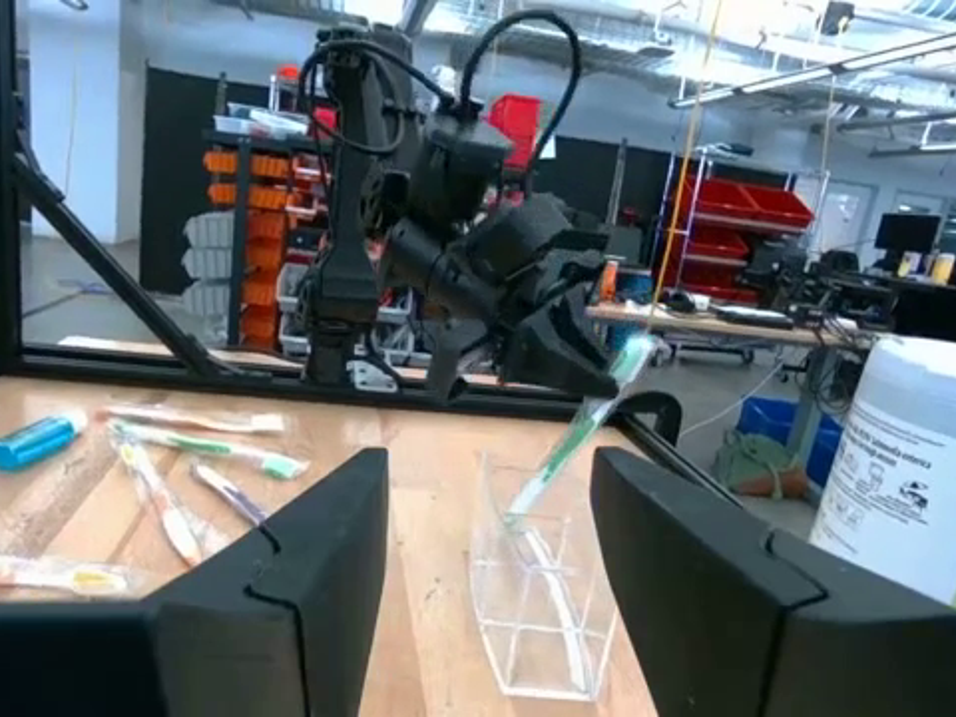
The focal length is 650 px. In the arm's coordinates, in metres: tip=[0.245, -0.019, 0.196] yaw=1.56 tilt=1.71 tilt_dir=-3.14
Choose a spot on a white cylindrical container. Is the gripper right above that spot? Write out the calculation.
White cylindrical container: pixel (939, 510)
Spot straight below the gripper: below the image
Error right in the image ≈ 0.217 m
Error up in the image ≈ 0.150 m
Image right, in the arm's axes = (cos(yaw), sin(yaw)) = (cos(1.56), sin(1.56)) = (0.011, 1.000)
Image up, in the arm's axes = (-sin(yaw), cos(yaw)) = (-1.000, 0.011)
Move = error right × image right + error up × image up = 0.217 × (0.011, 1.000) + 0.150 × (-1.000, 0.011) = (-0.148, 0.219) m
Target = tip + move = (0.245, -0.019) + (-0.148, 0.219) = (0.097, 0.200) m
Distance to move = √((-0.148)² + 0.219²) = 0.264 m
Lined up (within 0.02 m)? 0.264 ≥ 0.02, so no
